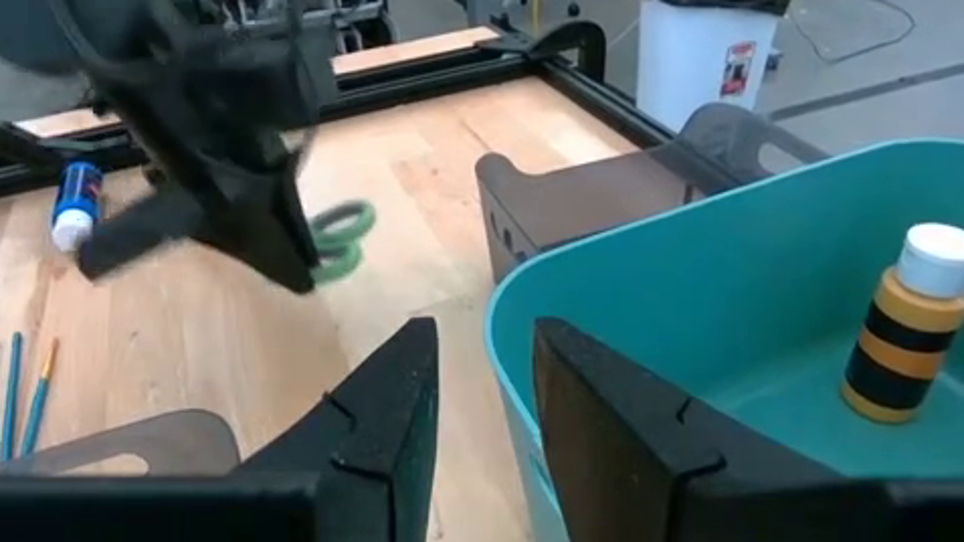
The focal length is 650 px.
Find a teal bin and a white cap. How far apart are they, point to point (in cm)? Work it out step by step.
Teal bin: pixel (724, 288), depth ≈ 30.7 cm
White cap: pixel (938, 259), depth ≈ 26.9 cm
Difference across the image ≈ 7.4 cm
Depth difference = 30.7 - 26.9 = 3.8 cm
Total distance = √(difference across the image² + depth difference²) = √(7.4² + 3.8²) = 8.3 cm
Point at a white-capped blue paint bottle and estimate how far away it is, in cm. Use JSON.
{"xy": [77, 209], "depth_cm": 53.0}
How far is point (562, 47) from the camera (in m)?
0.712
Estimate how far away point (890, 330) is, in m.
0.293
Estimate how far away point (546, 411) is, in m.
0.095
